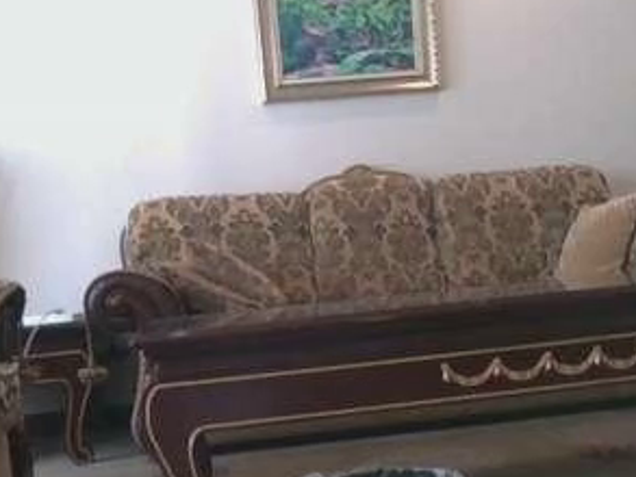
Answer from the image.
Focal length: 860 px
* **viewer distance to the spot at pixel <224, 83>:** 3.86 m
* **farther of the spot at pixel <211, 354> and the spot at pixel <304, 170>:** the spot at pixel <304, 170>
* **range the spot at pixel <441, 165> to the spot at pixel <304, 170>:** 0.62 m
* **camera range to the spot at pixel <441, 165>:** 3.97 m
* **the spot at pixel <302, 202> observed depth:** 3.64 m
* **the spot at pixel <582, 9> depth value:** 4.10 m
